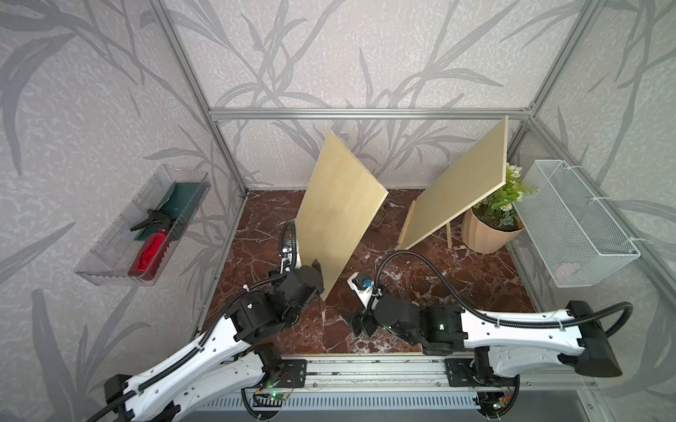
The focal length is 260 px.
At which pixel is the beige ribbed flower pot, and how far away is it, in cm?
(479, 236), 92.4 cm
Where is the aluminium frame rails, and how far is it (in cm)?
(583, 178), 74.2 cm
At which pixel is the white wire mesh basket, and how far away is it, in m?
(574, 229), 0.651 m
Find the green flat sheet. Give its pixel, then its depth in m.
(181, 199), 0.776 m
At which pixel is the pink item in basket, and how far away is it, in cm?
(562, 272), 73.1 cm
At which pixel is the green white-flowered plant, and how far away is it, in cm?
(499, 209), 94.2 cm
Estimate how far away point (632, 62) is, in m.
0.641
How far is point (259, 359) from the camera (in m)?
0.643
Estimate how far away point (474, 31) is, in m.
0.782
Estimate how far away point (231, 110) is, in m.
0.956
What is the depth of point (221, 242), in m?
1.090
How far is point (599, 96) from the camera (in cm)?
72.4
